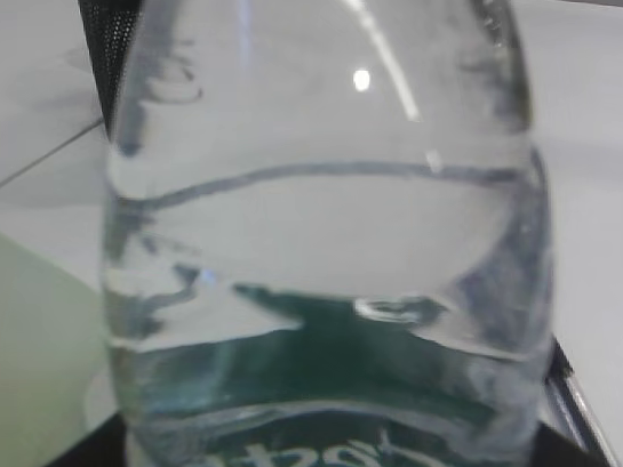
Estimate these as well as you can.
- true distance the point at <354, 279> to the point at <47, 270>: 13.2 cm
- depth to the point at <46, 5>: 57.4 cm
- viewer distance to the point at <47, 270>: 24.3 cm
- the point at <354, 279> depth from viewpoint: 24.1 cm
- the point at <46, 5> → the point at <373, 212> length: 47.6 cm
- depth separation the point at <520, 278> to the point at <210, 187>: 4.1 cm
